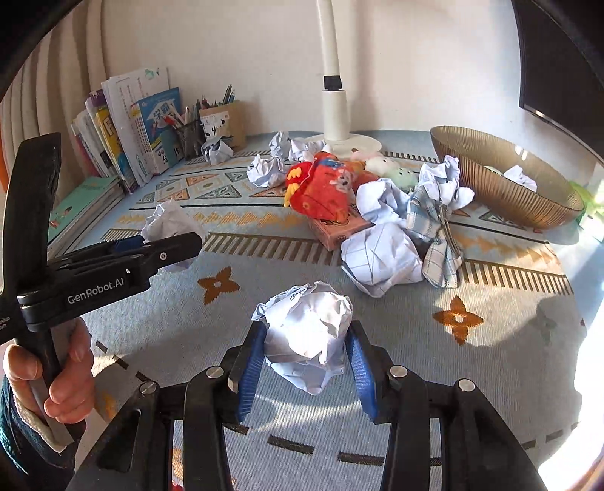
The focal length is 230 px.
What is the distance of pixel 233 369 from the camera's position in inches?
3.03

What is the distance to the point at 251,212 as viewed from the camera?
0.272 m

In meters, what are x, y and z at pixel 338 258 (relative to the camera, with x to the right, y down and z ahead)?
(0.029, -0.009, 0.202)

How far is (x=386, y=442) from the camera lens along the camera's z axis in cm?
9.9

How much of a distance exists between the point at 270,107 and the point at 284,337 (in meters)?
0.526

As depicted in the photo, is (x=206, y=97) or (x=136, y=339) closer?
(x=136, y=339)

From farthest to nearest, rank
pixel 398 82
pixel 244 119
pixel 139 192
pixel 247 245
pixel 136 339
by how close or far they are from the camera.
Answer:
pixel 244 119, pixel 139 192, pixel 398 82, pixel 247 245, pixel 136 339

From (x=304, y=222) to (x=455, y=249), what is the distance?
0.501 ft

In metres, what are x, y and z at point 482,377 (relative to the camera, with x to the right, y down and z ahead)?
(0.121, 0.074, 0.111)

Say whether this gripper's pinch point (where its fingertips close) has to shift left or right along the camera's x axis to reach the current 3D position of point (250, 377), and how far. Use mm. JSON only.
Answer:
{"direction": "left", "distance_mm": 22}

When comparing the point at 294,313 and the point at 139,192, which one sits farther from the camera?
the point at 139,192

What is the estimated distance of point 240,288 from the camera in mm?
190

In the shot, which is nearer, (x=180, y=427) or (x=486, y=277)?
(x=180, y=427)

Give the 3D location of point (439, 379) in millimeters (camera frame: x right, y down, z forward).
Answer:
(87, 71, 119)

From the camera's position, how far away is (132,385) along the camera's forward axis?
0.428 ft

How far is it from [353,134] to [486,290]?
393 millimetres

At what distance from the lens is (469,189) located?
0.663 ft

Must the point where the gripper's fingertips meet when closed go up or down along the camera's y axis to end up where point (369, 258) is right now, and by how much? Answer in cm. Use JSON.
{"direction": "up", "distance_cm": 4.4}

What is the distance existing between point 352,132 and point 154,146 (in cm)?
46.8

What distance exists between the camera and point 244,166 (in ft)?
1.279

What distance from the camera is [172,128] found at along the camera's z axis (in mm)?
455

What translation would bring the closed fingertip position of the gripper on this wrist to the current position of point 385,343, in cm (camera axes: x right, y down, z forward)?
(5.3, 1.4, 1.4)

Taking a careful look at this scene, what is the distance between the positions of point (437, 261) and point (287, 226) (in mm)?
151

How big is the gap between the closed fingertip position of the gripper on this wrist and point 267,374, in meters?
0.042

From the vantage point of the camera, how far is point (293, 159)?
0.306 metres

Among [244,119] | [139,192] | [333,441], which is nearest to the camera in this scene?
[333,441]

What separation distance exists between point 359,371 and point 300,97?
0.524 metres
